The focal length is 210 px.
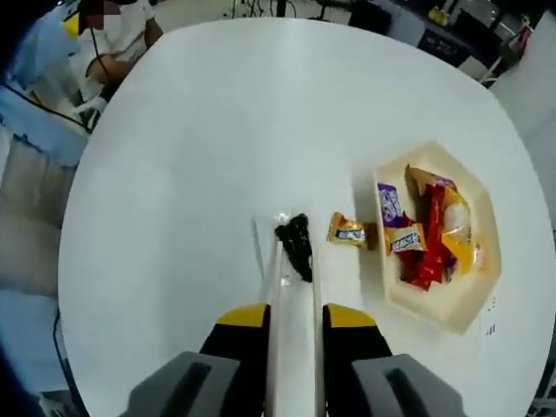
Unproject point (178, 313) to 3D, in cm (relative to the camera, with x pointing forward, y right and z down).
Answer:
(15.5, -9.1, 9.3)

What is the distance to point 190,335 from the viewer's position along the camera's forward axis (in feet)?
0.49

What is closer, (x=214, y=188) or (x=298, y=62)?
(x=214, y=188)

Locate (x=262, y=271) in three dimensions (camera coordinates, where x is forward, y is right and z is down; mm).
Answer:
(171, -14, 53)

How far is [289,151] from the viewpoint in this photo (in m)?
0.21

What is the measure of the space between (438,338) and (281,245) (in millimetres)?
208

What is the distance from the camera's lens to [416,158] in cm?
19.6

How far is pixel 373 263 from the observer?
17.5 centimetres

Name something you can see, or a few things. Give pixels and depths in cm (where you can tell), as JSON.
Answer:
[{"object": "beige hexagonal tray", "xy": [458, 305], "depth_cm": 14.5}, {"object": "seated person", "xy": [113, 35]}, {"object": "orange-wrapped candy", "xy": [348, 230], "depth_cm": 17.9}]

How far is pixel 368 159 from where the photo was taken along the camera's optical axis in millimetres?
214

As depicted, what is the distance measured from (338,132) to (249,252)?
16.5cm

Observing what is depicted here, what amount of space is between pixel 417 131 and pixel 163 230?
0.34 meters

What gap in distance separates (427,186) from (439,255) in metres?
0.07

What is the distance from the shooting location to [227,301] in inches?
6.34

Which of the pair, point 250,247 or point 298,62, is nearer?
point 250,247

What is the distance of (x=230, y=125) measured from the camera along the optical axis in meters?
0.22

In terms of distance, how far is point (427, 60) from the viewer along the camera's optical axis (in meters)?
0.36

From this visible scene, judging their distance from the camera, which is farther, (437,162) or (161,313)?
(437,162)
